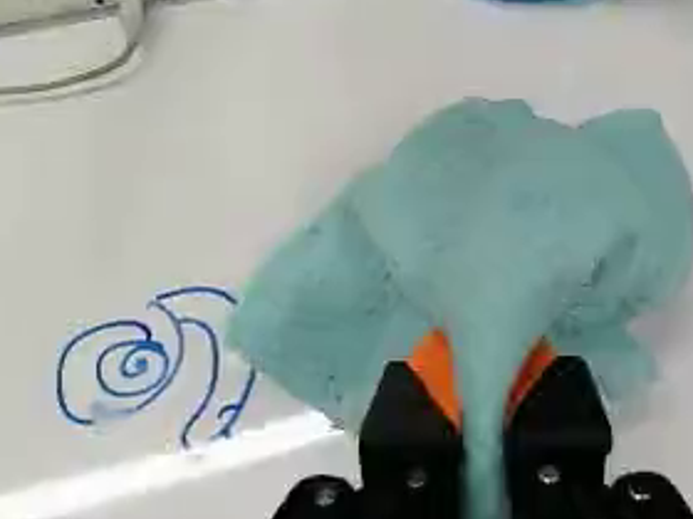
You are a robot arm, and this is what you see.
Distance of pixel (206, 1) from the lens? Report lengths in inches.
14.8 inches
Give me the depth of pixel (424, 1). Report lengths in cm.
35.0 centimetres
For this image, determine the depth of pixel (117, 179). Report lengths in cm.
33.4 centimetres
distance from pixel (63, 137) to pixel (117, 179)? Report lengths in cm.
4.2 centimetres
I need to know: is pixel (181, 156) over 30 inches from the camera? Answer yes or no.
no
